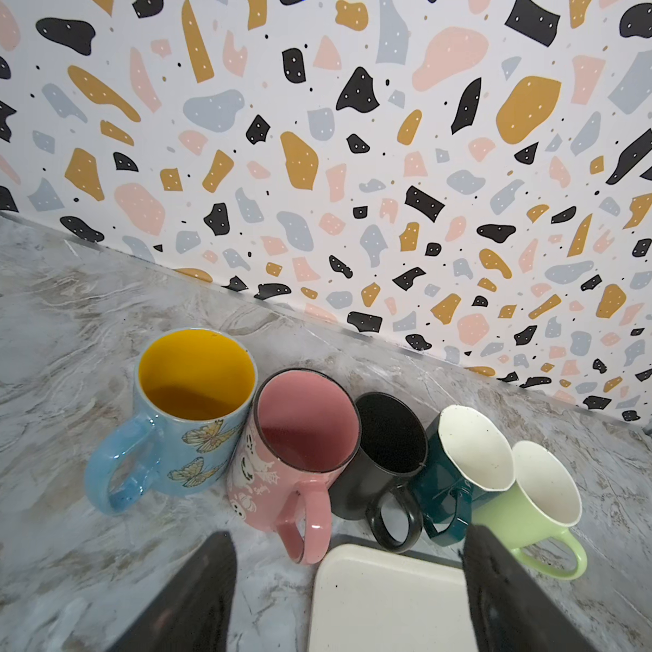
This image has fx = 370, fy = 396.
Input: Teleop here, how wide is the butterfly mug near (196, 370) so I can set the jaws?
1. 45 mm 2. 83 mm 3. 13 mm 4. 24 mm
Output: 2.
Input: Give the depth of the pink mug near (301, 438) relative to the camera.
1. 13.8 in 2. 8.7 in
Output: 1.
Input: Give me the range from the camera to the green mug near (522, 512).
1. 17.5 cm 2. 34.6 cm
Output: 2.
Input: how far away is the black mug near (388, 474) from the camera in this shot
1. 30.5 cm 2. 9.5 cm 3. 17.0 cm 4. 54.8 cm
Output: 1.
